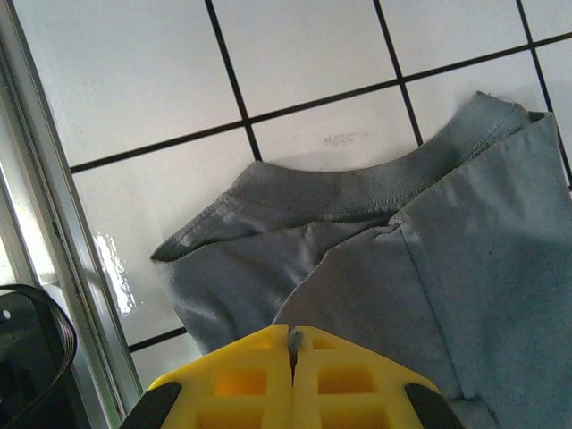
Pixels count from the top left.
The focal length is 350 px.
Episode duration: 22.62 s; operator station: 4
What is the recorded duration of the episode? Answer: 22.62 s
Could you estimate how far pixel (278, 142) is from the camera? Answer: Around 204 millimeters.
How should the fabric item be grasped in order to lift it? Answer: Pinch a raised fold gently
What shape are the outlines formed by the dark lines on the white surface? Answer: Rectangular, in a grid
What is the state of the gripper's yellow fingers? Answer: The yellow fingers are closed together.
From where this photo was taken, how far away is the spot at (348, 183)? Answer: The camera is 207 millimeters from the spot at (348, 183).
